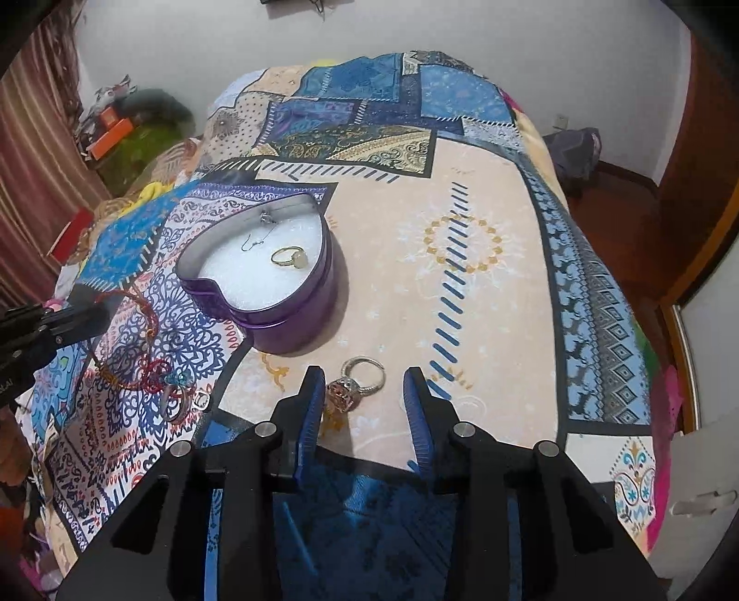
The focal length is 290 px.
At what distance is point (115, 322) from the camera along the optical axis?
18.2 cm

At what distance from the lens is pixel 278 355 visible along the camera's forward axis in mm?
144

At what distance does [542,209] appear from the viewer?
0.189 m

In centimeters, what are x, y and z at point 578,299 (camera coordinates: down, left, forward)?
(-0.4, -14.0, 14.4)

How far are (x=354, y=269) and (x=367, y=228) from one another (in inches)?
1.52

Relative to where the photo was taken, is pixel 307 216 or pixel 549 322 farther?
pixel 307 216

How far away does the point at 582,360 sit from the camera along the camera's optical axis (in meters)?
0.121

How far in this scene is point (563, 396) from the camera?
0.112 m

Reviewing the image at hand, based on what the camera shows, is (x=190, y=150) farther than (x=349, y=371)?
Yes

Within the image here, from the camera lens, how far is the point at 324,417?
122 millimetres

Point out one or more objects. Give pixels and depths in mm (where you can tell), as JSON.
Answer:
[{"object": "silver ring", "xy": [365, 370]}, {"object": "curtain", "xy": [42, 153]}, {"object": "gold ring", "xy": [289, 257]}, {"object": "purple heart-shaped tin", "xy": [296, 324], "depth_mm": 134}, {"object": "earring", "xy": [266, 218], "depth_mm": 181}, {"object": "dark bag", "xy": [575, 153], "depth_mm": 866}]

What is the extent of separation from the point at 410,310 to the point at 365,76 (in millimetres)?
679

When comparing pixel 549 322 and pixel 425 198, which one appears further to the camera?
pixel 425 198

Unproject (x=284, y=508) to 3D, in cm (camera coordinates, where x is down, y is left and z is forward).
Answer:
(7.8, 2.9, 8.7)

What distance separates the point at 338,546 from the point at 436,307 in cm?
12.7

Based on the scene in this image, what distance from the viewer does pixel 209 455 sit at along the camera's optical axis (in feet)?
0.217

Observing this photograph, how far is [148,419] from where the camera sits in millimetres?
120

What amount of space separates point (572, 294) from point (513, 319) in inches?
2.07
